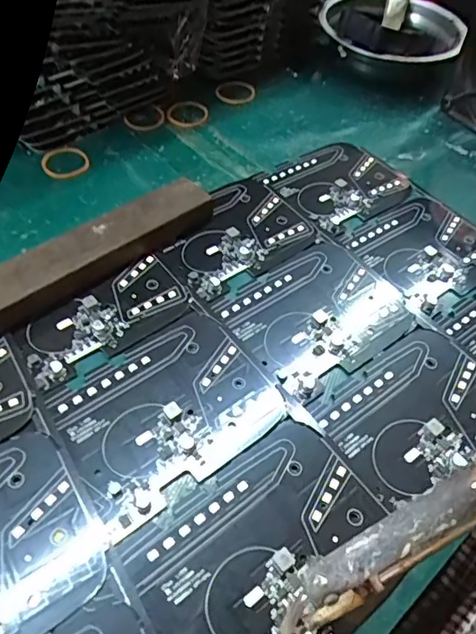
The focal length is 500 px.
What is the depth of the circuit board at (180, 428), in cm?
23.9
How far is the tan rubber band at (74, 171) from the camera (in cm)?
34.7
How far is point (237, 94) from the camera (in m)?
0.42
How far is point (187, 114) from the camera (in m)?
0.39
